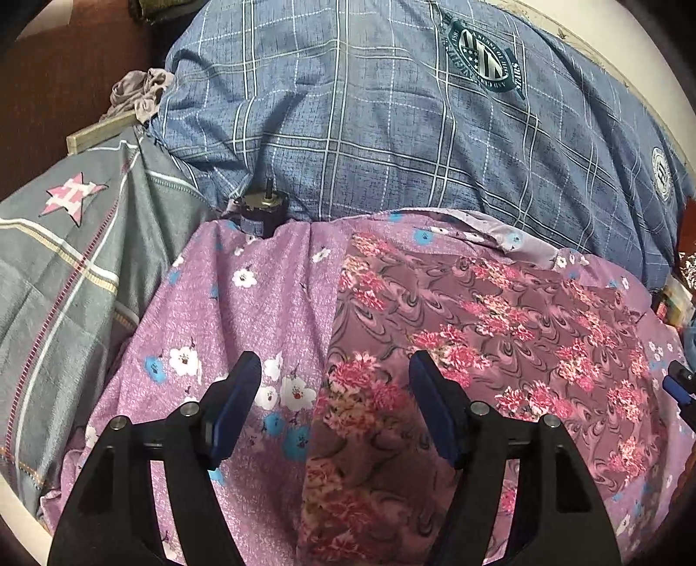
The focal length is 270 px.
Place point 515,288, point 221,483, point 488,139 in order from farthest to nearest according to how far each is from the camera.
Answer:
1. point 488,139
2. point 515,288
3. point 221,483

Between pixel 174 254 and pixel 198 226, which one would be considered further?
pixel 198 226

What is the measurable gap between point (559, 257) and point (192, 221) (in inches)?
18.96

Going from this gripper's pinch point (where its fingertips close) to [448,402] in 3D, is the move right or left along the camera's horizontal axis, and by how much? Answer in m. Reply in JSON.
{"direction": "right", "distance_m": 0.038}

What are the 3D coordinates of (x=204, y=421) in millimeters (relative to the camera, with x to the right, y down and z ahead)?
(-39, 41, 67)

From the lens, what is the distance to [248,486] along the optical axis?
0.114 metres

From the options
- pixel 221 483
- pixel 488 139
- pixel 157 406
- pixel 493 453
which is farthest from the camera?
pixel 488 139

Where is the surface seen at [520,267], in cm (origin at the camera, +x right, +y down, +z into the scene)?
(22.8, -2.2, 27.1)

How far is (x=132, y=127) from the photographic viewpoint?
295 mm

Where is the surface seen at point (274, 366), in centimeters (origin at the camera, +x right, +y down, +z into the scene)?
(-4.3, 5.8, 18.1)

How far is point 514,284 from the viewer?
0.248 meters

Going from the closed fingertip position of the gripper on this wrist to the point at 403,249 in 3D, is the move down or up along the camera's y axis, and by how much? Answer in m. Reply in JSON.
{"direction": "up", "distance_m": 0.074}

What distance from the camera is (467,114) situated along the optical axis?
26.8 centimetres

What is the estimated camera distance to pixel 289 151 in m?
0.320

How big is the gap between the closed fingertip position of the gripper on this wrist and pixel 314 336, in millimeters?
67

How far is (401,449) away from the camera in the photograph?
118 millimetres

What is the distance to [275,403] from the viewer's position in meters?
0.161

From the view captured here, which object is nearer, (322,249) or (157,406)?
(157,406)

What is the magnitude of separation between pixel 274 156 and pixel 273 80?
0.118m

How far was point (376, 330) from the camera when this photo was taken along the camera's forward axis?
177mm

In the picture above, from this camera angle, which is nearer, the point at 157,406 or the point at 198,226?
the point at 157,406

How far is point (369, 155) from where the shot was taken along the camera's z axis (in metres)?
0.311

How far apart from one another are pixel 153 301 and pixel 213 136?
0.241 metres

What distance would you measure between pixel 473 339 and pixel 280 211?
0.270 meters

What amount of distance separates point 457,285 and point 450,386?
185mm

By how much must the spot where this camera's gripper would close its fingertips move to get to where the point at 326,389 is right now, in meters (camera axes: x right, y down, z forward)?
(-0.004, 0.025, 0.015)

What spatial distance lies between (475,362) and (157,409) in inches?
9.20
